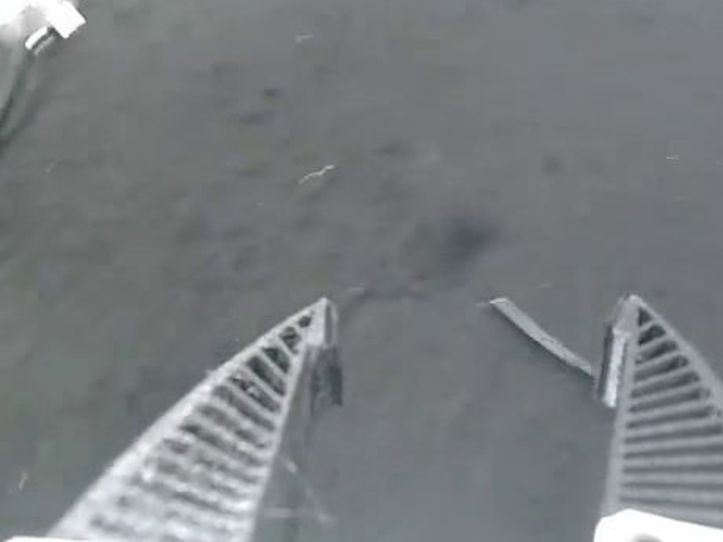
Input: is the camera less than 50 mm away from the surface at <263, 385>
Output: no
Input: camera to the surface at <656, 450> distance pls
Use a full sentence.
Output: The camera sees the surface at <656, 450> at a depth of 97 mm.
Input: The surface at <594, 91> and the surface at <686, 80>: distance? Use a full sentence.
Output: A straight line from the surface at <594, 91> to the surface at <686, 80> would be 35 mm long.
